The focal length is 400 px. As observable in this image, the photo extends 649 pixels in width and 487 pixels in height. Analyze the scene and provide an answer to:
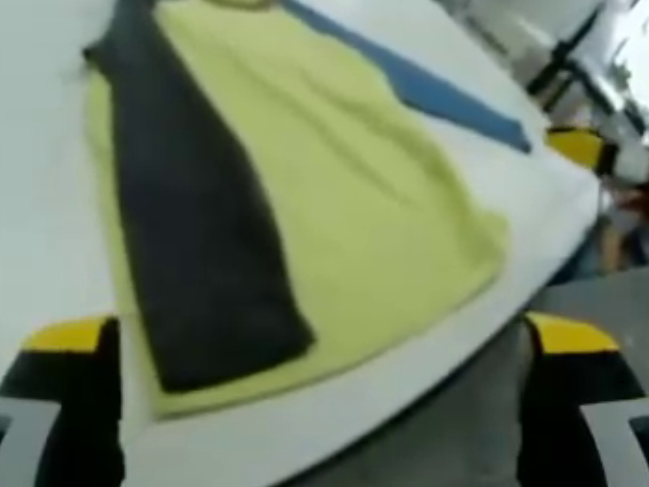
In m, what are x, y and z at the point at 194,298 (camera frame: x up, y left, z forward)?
(-0.030, 0.066, 0.196)

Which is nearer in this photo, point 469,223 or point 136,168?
point 136,168

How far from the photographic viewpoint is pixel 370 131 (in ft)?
1.193

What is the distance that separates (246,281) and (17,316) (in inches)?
4.98

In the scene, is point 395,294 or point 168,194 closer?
point 168,194

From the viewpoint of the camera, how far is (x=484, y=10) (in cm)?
416.9

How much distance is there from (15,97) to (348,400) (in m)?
0.285

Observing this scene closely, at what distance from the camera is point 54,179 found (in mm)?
189

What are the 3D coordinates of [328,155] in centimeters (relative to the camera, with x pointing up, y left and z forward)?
(7.2, -0.3, 31.7)

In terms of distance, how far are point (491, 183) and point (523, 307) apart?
166 millimetres

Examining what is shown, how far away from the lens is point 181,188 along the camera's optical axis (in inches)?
8.82

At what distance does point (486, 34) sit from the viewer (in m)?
4.244

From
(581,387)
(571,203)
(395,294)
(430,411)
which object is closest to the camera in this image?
(581,387)

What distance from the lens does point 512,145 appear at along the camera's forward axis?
53.9cm

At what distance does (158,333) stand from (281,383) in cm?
6.7

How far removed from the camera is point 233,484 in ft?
0.527

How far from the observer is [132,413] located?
0.512ft

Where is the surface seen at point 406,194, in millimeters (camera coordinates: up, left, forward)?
(42, -71, 339)

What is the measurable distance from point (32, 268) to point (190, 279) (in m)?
0.086

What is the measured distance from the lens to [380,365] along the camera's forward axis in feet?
0.778

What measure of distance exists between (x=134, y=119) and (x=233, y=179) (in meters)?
0.077

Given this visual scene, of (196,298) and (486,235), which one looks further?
(486,235)

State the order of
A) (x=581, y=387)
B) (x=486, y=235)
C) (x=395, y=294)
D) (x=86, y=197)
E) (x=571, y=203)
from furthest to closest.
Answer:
(x=571, y=203), (x=486, y=235), (x=395, y=294), (x=86, y=197), (x=581, y=387)
